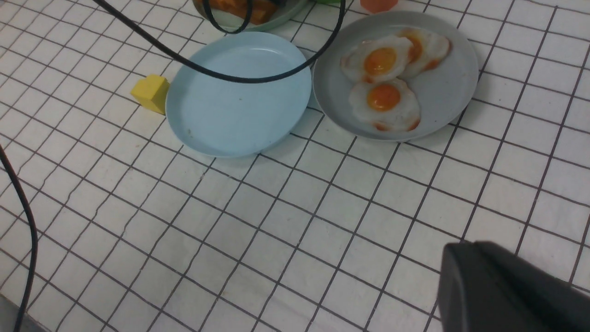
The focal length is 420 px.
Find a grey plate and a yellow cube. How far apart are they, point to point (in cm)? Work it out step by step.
Grey plate: at (443, 86), depth ≈ 48.3 cm
Yellow cube: at (150, 89), depth ≈ 52.8 cm
Offset across the image ≈ 35.4 cm
Depth offset = 52.8 - 48.3 = 4.5 cm
Total distance = √(offset across the image² + depth offset²) = √(35.4² + 4.5²) = 35.7 cm
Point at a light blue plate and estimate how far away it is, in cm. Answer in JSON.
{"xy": [230, 118], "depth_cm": 52.6}
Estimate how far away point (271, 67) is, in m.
0.547
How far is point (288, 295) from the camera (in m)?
0.418
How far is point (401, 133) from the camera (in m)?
0.466
